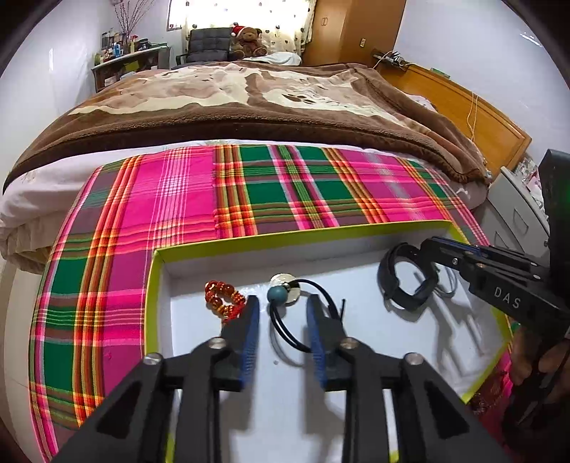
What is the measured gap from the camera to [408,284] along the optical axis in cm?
16.6

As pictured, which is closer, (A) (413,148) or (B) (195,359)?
(B) (195,359)

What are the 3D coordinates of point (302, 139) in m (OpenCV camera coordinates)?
(0.041, -0.202, 0.384)

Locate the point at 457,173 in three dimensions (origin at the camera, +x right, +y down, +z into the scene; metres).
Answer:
(0.581, -0.235, 0.519)

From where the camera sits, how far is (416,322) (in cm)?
14.5

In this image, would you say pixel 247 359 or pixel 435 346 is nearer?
pixel 247 359

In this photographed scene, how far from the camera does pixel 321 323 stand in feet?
0.31

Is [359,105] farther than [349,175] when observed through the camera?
Yes

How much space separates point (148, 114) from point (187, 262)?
526 millimetres

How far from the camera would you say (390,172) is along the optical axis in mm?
282

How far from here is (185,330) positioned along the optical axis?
0.397 ft

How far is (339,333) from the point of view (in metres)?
0.09

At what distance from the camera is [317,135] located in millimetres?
387

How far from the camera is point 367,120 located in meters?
0.58

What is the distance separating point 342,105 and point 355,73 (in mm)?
840

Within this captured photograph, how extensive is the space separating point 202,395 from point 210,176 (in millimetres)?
206

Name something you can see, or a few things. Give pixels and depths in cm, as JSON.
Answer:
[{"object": "fuzzy brown blanket", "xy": [249, 103], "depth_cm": 52.5}, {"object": "pink-and-green plaid cloth", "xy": [178, 199], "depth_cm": 18.9}]

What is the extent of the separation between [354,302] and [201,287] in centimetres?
10.8
